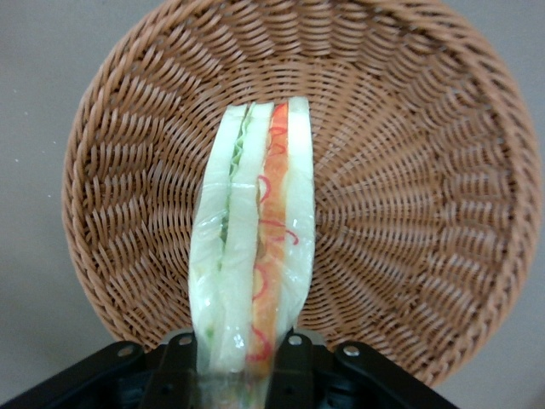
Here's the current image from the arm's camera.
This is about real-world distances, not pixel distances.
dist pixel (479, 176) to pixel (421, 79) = 0.07 m
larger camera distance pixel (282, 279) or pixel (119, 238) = Pixel (119, 238)
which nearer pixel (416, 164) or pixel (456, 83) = Pixel (456, 83)
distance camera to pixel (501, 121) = 0.18 m
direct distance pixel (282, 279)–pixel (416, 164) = 0.15 m
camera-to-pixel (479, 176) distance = 0.21 m
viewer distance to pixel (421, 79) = 0.20 m
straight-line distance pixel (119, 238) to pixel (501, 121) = 0.25 m
